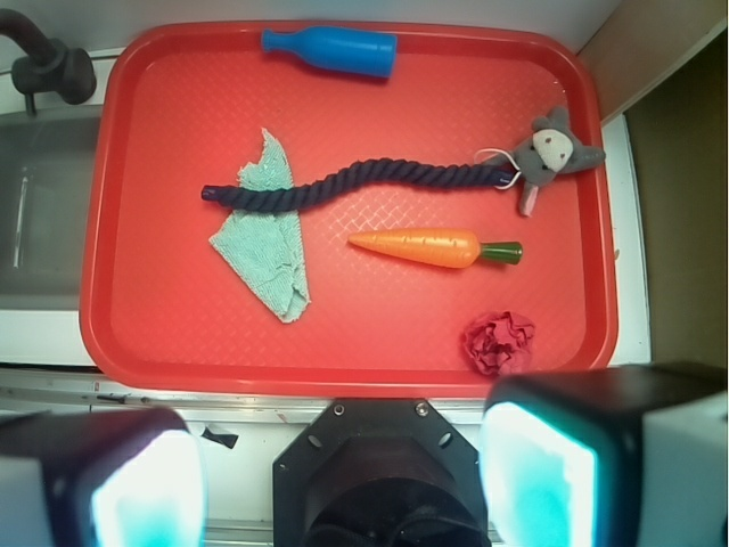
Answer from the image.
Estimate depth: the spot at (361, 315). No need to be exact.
29 centimeters
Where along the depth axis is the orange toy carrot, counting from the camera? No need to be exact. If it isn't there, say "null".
28 centimeters
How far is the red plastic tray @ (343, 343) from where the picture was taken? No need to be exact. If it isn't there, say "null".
29 centimeters
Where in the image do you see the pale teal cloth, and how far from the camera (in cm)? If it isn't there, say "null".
(268, 244), 29 centimeters
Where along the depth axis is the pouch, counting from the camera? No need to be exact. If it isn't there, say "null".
null
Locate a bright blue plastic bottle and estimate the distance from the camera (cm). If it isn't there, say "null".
(332, 51), 29 centimeters
